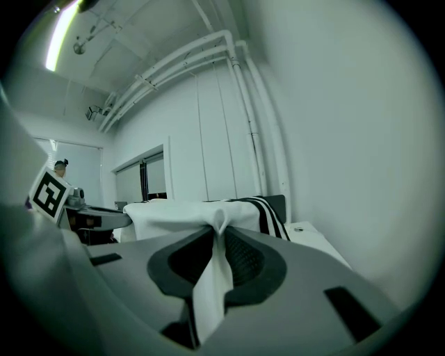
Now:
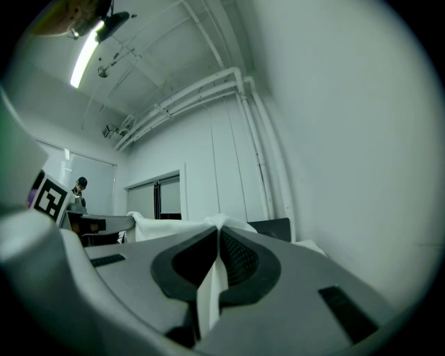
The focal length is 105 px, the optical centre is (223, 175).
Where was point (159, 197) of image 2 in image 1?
[146, 177]
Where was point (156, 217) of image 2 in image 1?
[143, 199]
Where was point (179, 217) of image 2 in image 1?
[165, 197]
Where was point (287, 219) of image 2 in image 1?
[282, 196]
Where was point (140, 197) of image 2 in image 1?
[128, 179]
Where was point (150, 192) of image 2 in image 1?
[136, 172]
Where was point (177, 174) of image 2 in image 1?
[162, 150]
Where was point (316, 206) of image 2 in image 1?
[314, 183]
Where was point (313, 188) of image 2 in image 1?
[313, 163]
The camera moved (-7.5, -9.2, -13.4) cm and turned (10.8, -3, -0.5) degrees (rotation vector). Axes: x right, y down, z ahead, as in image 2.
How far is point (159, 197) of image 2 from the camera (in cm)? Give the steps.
Match in image 1: (146, 177)
Lens distortion: too large to triangulate
Estimated depth ≈ 175.8 cm
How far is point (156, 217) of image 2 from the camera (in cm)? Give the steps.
Match in image 1: (143, 199)
Lens distortion: too large to triangulate
Estimated depth ≈ 167.3 cm
